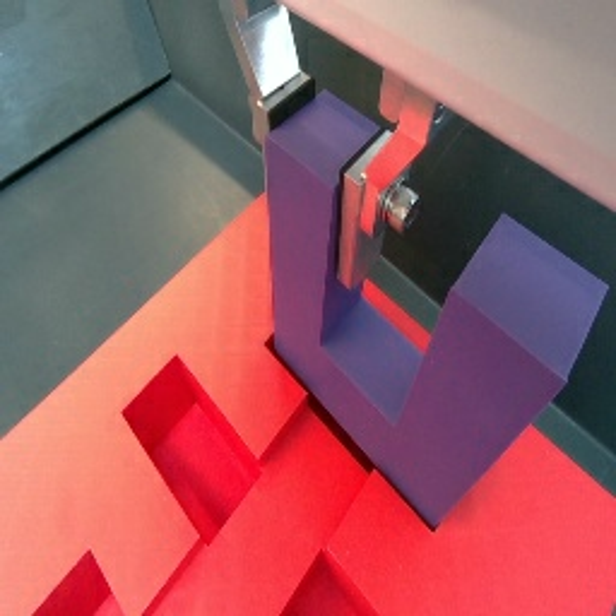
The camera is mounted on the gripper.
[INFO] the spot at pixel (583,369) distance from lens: 223 mm
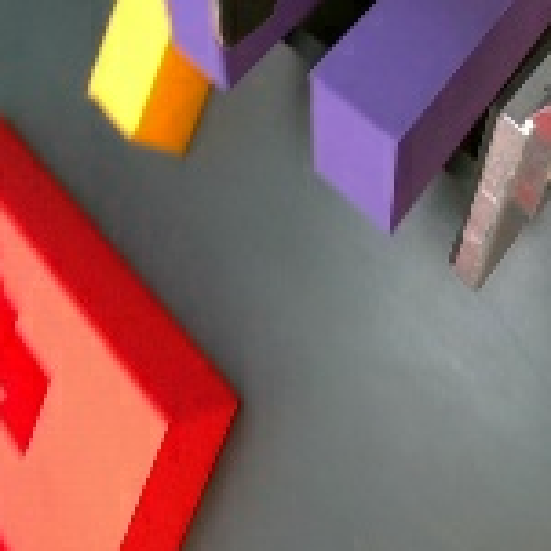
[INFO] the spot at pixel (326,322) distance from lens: 254 mm
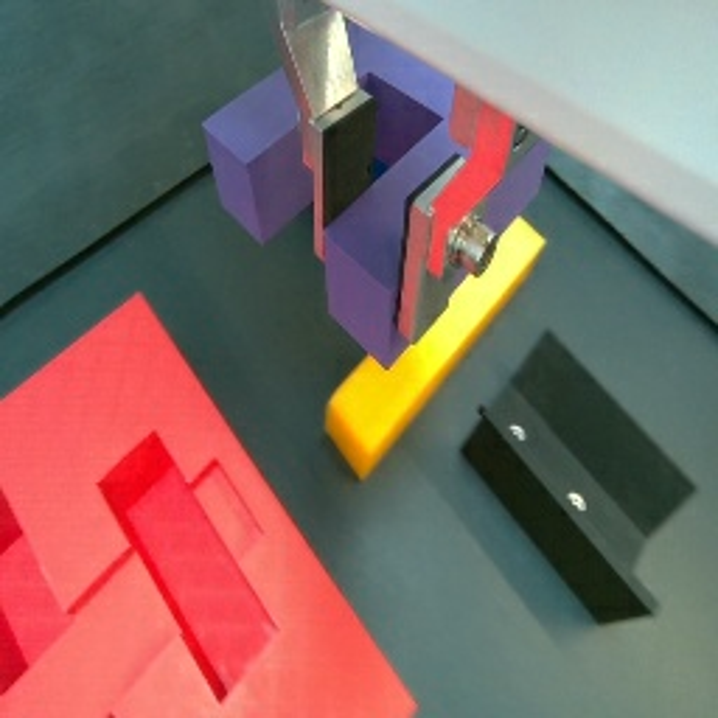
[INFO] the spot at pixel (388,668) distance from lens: 207 mm
